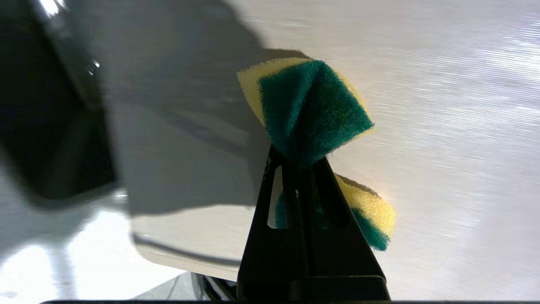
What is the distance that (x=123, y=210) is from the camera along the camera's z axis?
0.201m

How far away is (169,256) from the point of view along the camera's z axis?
0.705 ft

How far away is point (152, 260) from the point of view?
8.71 inches

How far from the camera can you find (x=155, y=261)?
222mm
